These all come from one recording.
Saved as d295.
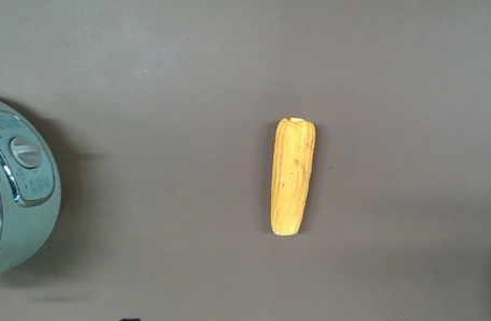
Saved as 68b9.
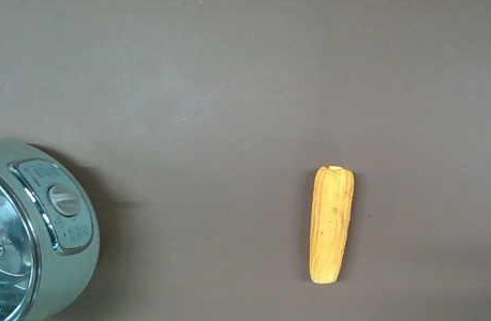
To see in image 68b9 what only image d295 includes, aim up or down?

down

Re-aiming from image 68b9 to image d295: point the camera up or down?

down

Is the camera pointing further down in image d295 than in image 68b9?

yes

